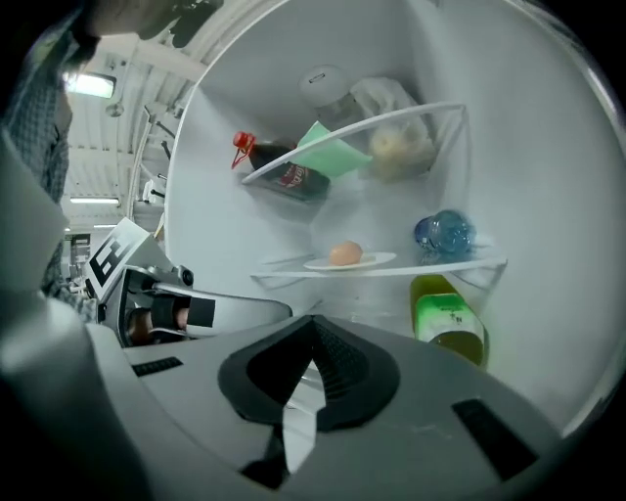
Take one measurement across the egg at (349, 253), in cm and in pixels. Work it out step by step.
Actual size ≈ 5.3 cm
Edges: (330, 253), (362, 253)
Apparent size = 362 - 330 = 32 px
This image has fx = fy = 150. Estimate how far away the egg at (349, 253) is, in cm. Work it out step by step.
Distance = focal length * actual size / apparent size = 150 * 5.3 / 32 = 24.8 cm
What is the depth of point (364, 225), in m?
0.44
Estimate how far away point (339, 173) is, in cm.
32.0
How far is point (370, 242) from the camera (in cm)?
43.8
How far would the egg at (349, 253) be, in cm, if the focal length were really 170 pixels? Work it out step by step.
Distance = focal length * actual size / apparent size = 170 * 5.3 / 32 = 28.2 cm
